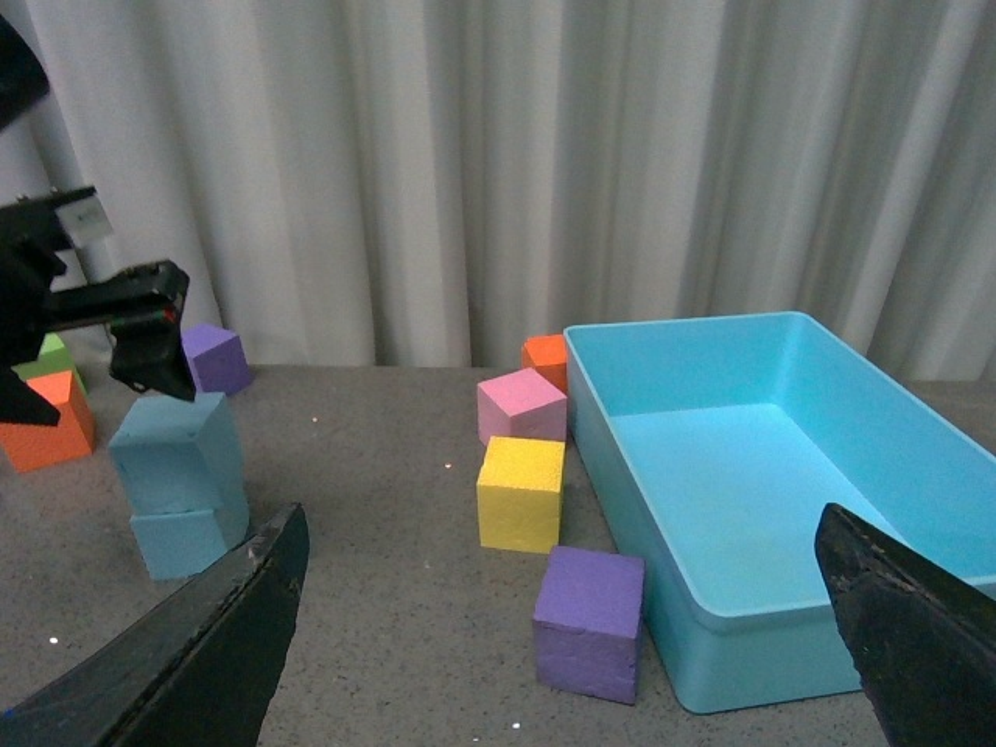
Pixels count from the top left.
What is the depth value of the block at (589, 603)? 35.6 centimeters
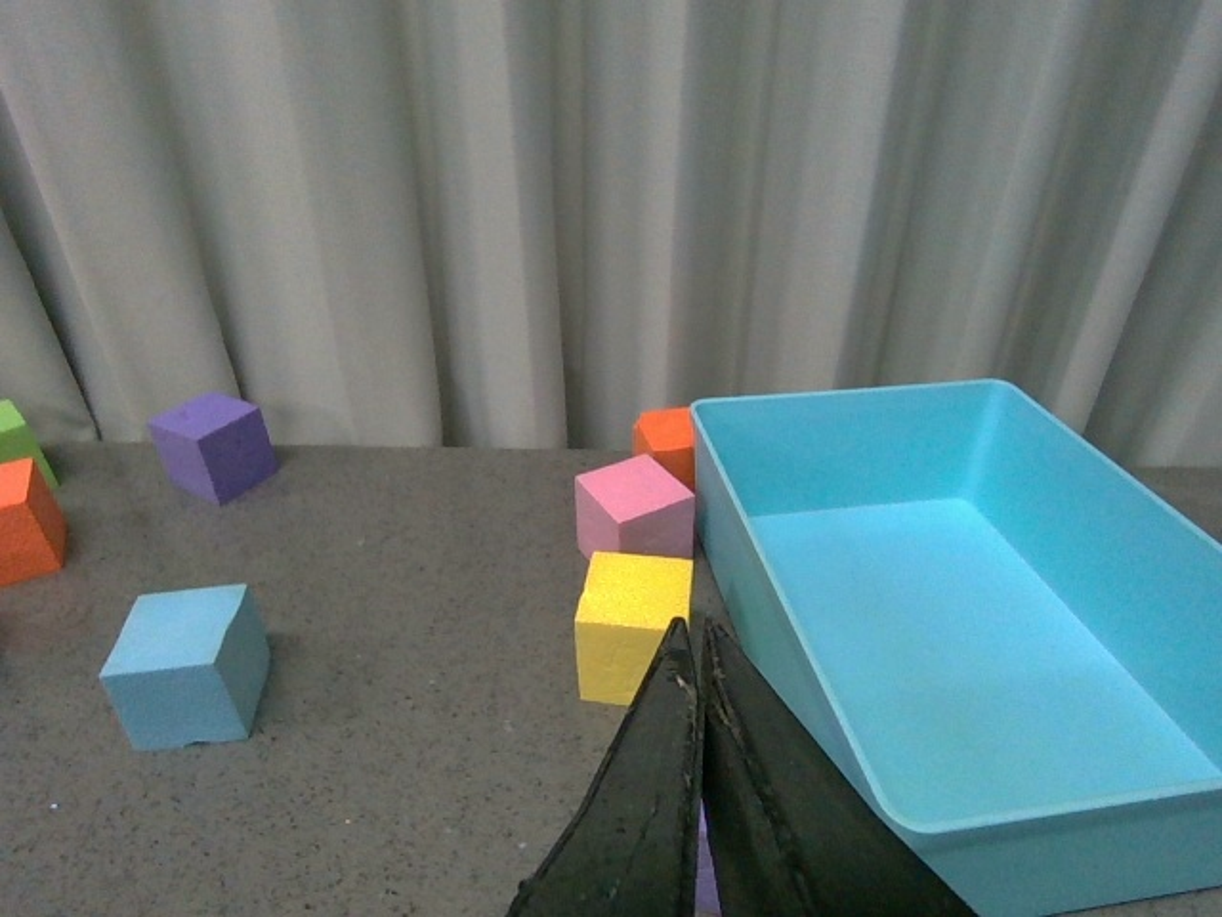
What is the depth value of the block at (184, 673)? 38.0 centimeters
